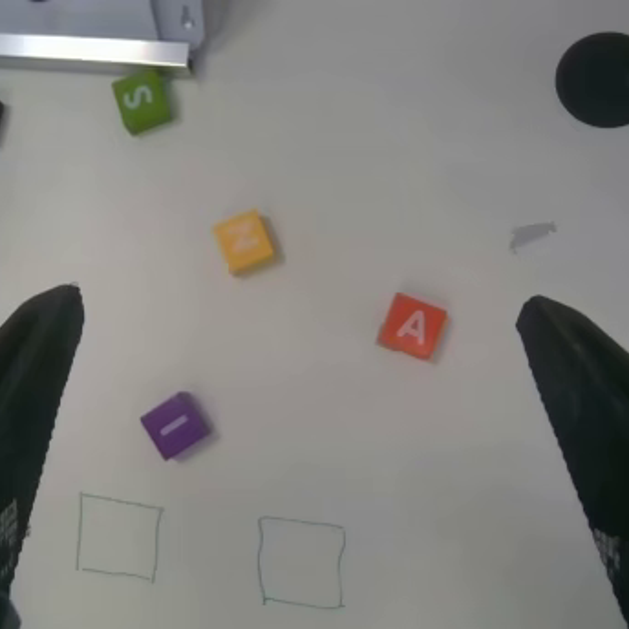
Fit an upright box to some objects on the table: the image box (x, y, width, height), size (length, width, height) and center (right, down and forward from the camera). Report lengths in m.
1. green letter cube: [113, 71, 59, 64]; [0.032, 0.031, 0.018]; [-0.105, -0.131, 0.368] m

